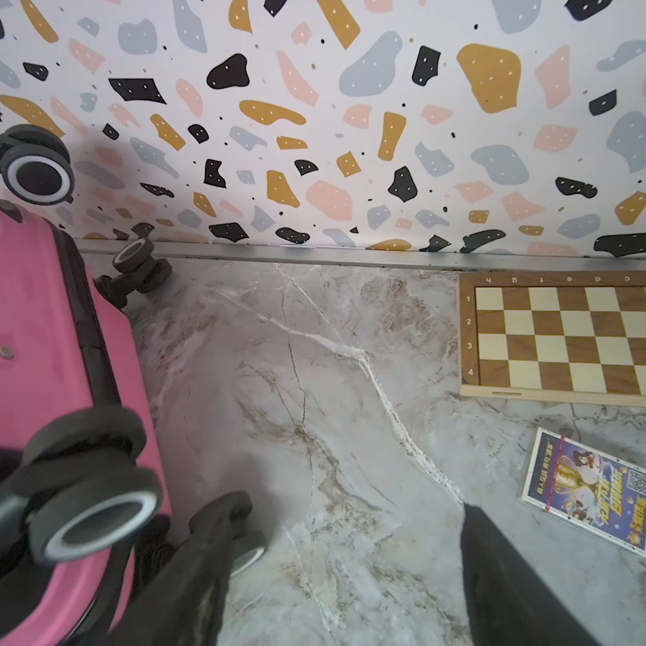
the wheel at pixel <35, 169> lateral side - left
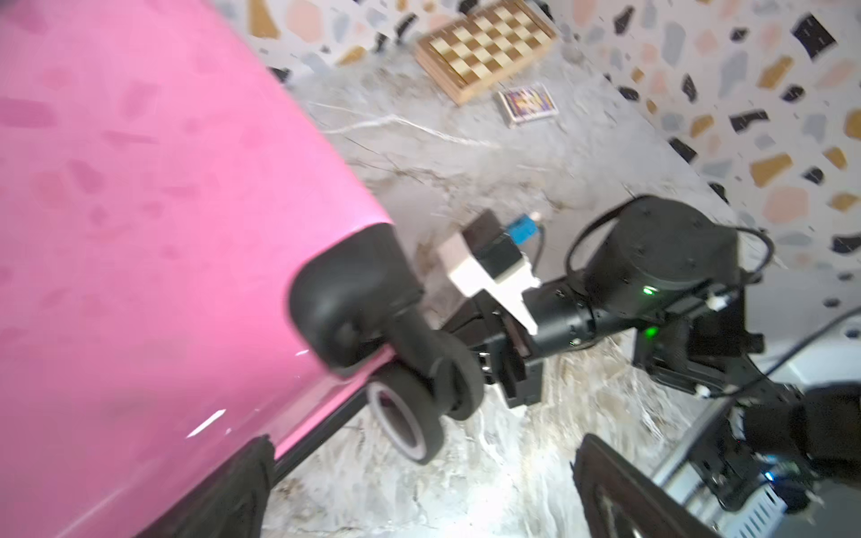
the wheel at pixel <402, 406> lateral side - left
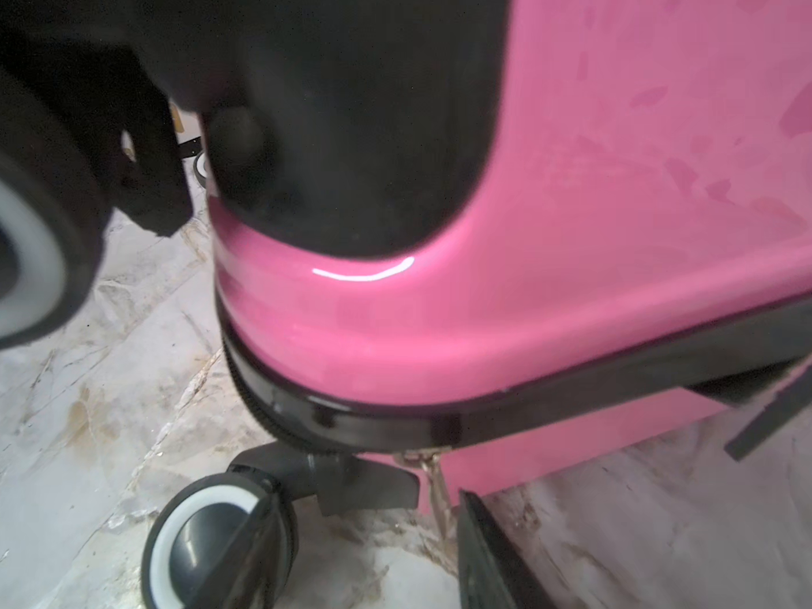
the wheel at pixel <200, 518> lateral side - left
